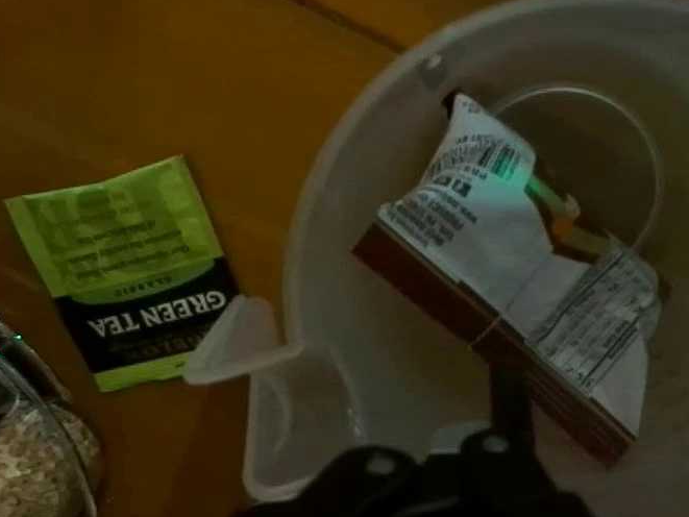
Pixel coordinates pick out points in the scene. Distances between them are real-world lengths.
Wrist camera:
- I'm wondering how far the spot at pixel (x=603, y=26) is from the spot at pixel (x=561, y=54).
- ~1.5cm
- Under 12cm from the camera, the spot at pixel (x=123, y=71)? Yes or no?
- no
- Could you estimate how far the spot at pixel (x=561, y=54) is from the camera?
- ~24.0cm
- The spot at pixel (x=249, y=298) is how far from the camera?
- ~28.8cm
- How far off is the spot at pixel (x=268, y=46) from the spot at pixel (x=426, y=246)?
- ~10.4cm
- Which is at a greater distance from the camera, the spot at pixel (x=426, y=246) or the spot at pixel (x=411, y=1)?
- the spot at pixel (x=411, y=1)
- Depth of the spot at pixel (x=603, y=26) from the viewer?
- ~23.3cm
